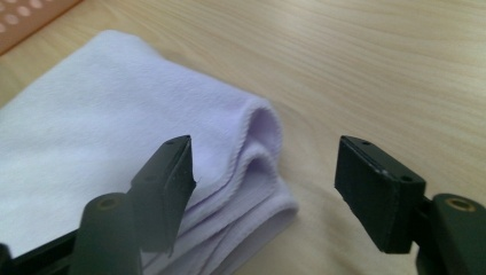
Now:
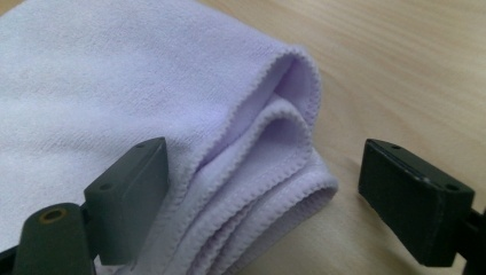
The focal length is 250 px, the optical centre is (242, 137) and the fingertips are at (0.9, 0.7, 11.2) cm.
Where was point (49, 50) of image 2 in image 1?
[67, 111]
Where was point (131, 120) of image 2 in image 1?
[133, 162]
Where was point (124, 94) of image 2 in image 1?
[128, 142]
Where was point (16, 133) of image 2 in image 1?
[44, 178]
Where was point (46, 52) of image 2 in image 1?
[64, 112]
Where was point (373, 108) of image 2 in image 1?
[330, 137]
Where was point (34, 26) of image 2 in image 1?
[55, 92]
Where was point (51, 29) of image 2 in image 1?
[68, 93]
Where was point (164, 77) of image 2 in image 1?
[158, 127]
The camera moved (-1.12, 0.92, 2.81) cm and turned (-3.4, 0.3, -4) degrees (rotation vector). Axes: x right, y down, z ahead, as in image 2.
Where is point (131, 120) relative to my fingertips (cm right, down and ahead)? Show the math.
Same point in image 1: (133, 162)
Lens distortion: small
Corrected for the turn = (133, 162) rotated by (3.4, -0.3, 4) degrees = (131, 139)
Parallax in y = 139 - 120 = 19 px
Pixels from centre = 139 - 137 = 2 px
Depth = (focal length * move down - pixels from centre * move ahead) / parallax = (250 * 0.92 - 2 * 2.81) / 19 = (230 - 5.62) / 19 = 224.38 / 19 = 11.8 cm
Right of the camera = (x - centre x) * depth / focal length = (131 - 242) * 11.8 / 250 = -5.2 cm
Down from the camera = (y - centre y) * depth / focal length = (120 - 137) * 11.8 / 250 = -0.8 cm
From the fingertips = (right, down, depth) - fingertips = (-5.2, -0.8, 11.8) - (0.9, 0.7, 11.2) = (-6.1, -1.5, 0.6) cm
Is that point where the fingertips would close? no
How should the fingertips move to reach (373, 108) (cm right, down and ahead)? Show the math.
Same point in image 1: (330, 137)
Lens distortion: small
Corrected for the turn = (330, 137) rotated by (3.4, -0.3, 4) degrees = (329, 128)
Parallax in x = 329 - 373 = -44 px
Pixels from centre = 329 - 242 = 87 px
Depth = (focal length * move right - pixels from centre * move ahead) / parallax = (250 * (-1.12) - 87 * 2.81) / (-44) = (-280 - 244.47) / (-44) = -524.47 / (-44) = 11.9 cm
Right of the camera = (x - centre x) * depth / focal length = (373 - 242) * 11.9 / 250 = 6.2 cm
Down from the camera = (y - centre y) * depth / focal length = (108 - 137) * 11.9 / 250 = -1.4 cm
From the fingertips = (right, down, depth) - fingertips = (6.2, -1.4, 11.9) - (0.9, 0.7, 11.2) = (5.3, -2.1, 0.7) cm
Is that point where the fingertips would close? no
